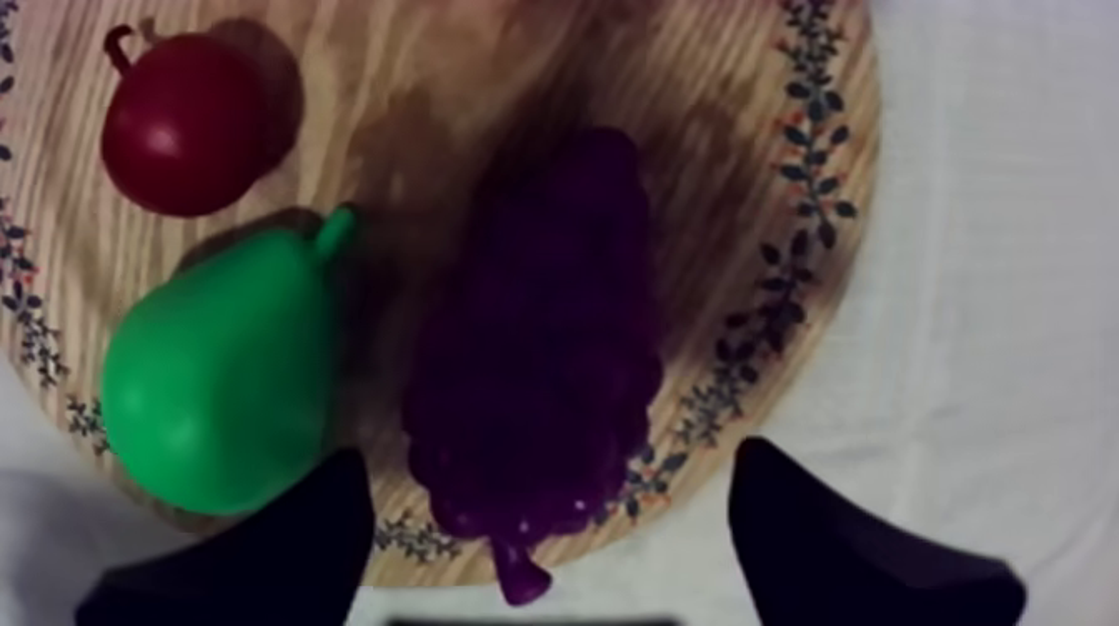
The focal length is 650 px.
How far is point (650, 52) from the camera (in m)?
0.168
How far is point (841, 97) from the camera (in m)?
0.171
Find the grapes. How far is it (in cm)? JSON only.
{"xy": [533, 358], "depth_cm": 14.8}
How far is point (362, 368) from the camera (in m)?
0.189
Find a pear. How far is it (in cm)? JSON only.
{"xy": [223, 392], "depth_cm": 13.2}
